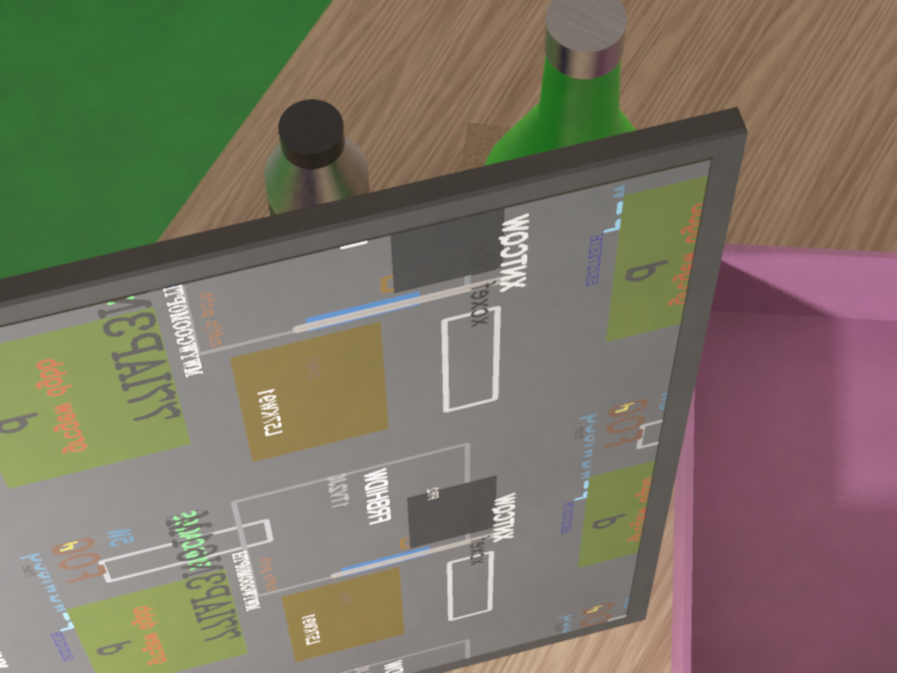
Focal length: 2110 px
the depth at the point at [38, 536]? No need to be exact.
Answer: 61 centimeters
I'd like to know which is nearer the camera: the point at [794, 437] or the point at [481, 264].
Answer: the point at [481, 264]
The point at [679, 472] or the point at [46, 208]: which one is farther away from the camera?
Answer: the point at [46, 208]
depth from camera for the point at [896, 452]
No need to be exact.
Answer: 102 centimeters
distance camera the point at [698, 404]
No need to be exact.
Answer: 103 centimeters
